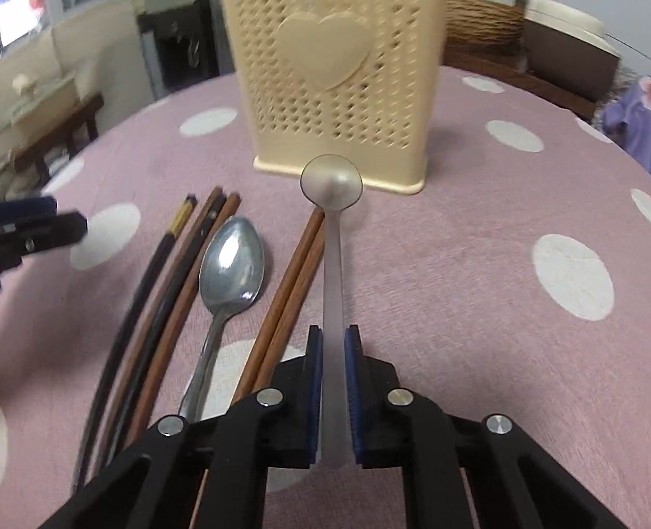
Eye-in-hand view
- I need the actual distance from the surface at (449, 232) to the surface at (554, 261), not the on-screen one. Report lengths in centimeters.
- Around 7.6 centimeters, point to point.
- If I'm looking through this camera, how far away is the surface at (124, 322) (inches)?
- 6.1 inches.
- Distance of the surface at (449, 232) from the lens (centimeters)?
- Somewhere near 19.2 centimeters.
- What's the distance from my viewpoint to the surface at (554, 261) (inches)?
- That's 6.8 inches.
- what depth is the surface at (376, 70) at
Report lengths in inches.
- The depth is 6.3 inches.
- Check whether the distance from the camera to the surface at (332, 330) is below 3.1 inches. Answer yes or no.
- no
